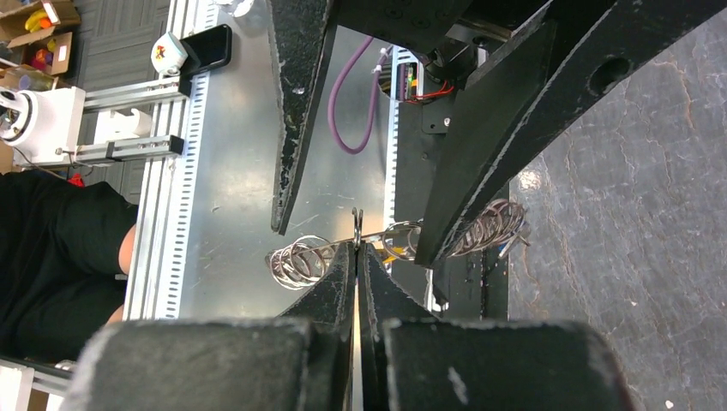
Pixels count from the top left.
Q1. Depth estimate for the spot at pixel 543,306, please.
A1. 416 mm

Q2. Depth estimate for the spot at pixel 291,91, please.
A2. 91 mm

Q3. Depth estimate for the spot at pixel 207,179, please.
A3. 616 mm

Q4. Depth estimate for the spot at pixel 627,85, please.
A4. 420 mm

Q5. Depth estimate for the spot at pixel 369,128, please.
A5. 524 mm

